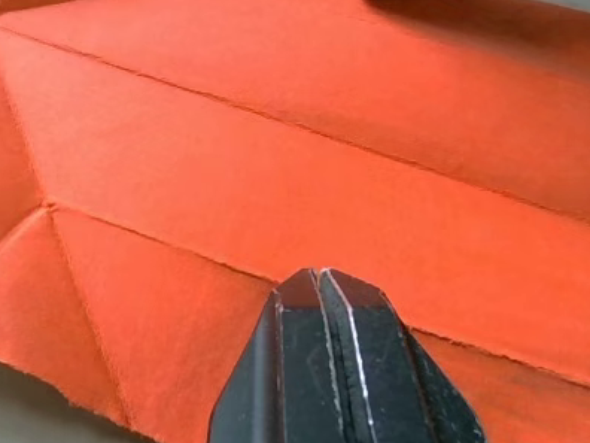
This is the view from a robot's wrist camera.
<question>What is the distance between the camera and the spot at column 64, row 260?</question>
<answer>approx. 9.4 cm</answer>
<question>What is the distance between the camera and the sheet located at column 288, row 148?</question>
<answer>approx. 12.0 cm</answer>
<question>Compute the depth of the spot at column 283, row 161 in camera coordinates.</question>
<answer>approx. 11.8 cm</answer>
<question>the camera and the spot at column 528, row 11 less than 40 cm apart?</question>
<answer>yes</answer>
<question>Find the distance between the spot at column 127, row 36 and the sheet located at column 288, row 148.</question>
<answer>approx. 4.7 cm</answer>
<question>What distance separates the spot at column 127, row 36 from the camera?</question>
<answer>approx. 13.2 cm</answer>
